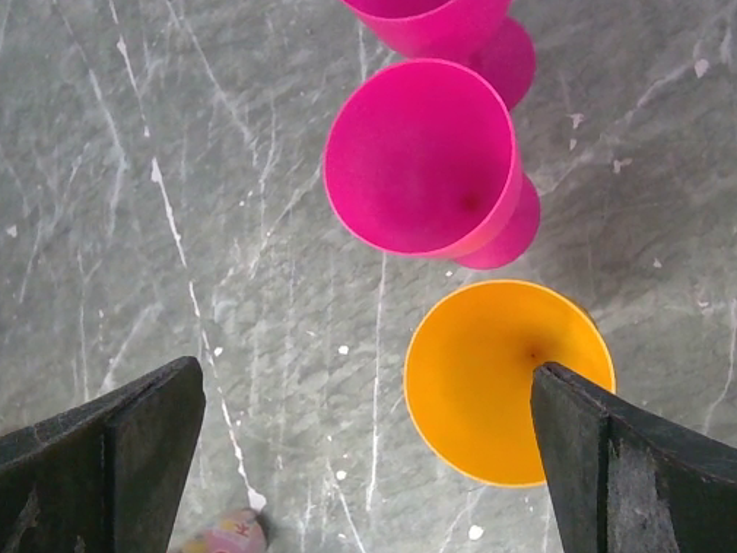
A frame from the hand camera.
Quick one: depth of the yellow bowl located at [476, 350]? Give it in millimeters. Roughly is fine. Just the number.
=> 272
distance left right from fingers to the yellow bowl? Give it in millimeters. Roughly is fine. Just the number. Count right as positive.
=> 44
